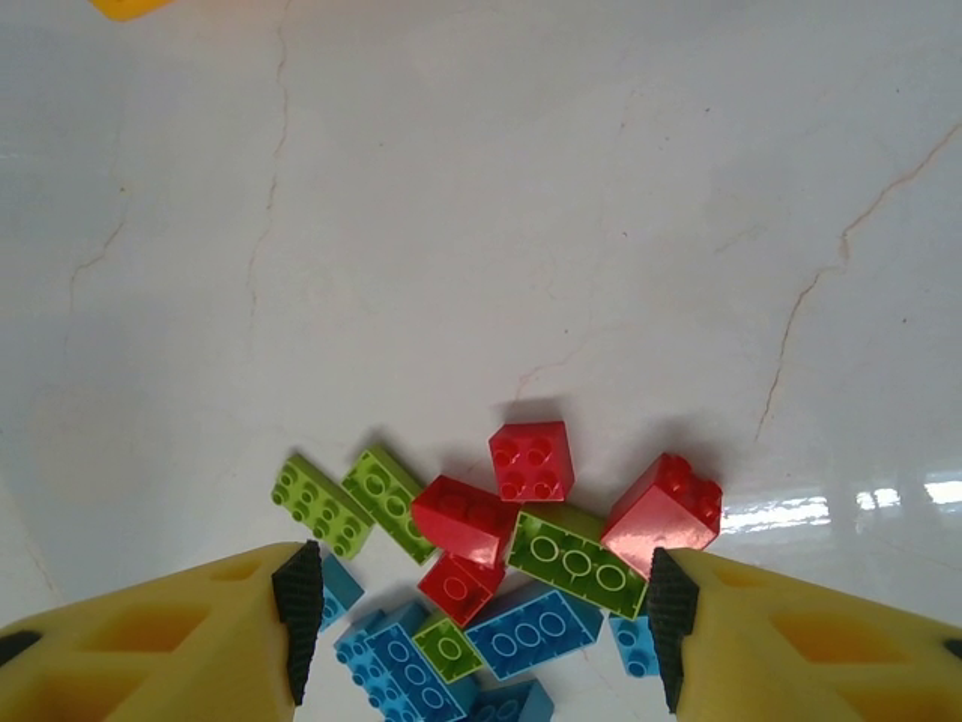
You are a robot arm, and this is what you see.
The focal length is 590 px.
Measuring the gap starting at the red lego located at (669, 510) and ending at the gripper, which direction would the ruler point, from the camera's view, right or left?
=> left
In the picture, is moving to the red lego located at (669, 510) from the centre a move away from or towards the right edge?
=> towards
